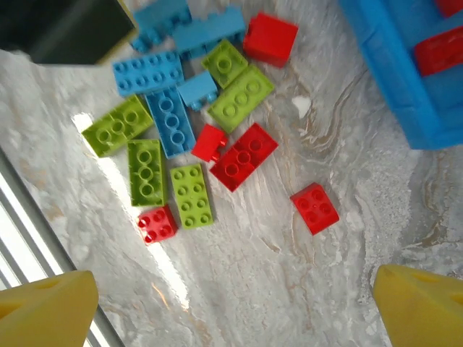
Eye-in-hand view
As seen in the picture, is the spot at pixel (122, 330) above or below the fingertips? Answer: In the picture, the spot at pixel (122, 330) is below the fingertips.
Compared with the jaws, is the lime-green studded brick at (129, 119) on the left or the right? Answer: Hmm, left.
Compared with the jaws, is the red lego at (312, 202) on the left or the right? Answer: Hmm, right.
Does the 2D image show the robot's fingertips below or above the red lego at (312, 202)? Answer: The robot's fingertips appear below the red lego at (312, 202) in the 2D image.
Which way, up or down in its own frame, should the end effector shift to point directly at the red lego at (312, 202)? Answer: To aim directly at the red lego at (312, 202), the end effector must shift, in its own frame, down.
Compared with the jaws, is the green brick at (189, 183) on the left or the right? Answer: Hmm, left.
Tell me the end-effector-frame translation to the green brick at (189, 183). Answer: The gripper should go 44 mm left, 58 mm down and 182 mm forward.
